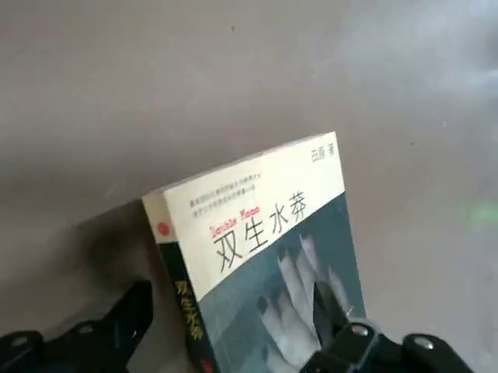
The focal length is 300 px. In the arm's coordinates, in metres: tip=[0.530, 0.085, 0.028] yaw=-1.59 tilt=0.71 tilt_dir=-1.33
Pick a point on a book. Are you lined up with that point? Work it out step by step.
Book: pixel (268, 257)
Where the gripper would land if lowered straight down: (234, 288)
Gap right in the picture ≈ 0.023 m
Gap up in the picture ≈ 0.013 m
Picture right, in the arm's axes = (cos(yaw), sin(yaw)) = (cos(-1.59), sin(-1.59)) = (-0.019, -1.000)
Picture up, in the arm's axes = (-sin(yaw), cos(yaw)) = (1.000, -0.019)
Move = gap right × picture right + gap up × picture up = 0.023 × (-0.019, -1.000) + 0.013 × (1.000, -0.019) = (0.013, -0.023) m
Goal = tip + move = (0.530, 0.085) + (0.013, -0.023) = (0.543, 0.062) m
Length of the move = √(0.013² + (-0.023)²) = 0.026 m
Lined up (within 0.02 m)? 0.026 ≥ 0.02, so no
